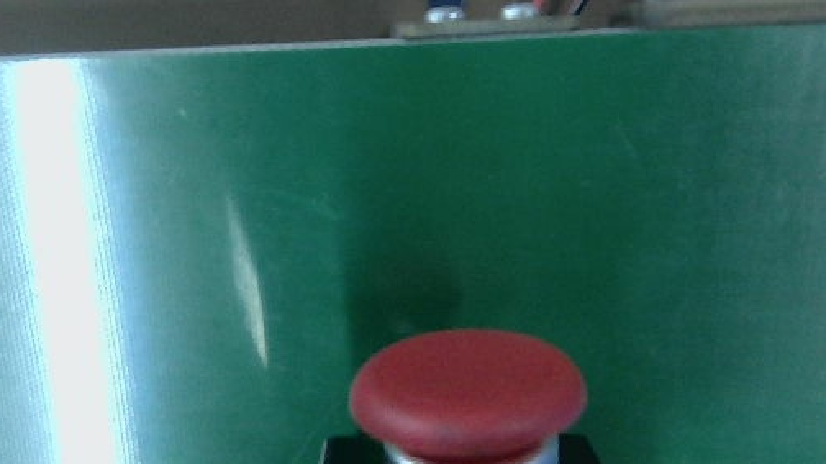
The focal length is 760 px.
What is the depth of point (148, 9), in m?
0.208
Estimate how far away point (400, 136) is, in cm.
14.5
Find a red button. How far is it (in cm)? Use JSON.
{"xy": [464, 397], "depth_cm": 13.0}
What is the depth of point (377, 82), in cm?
14.3
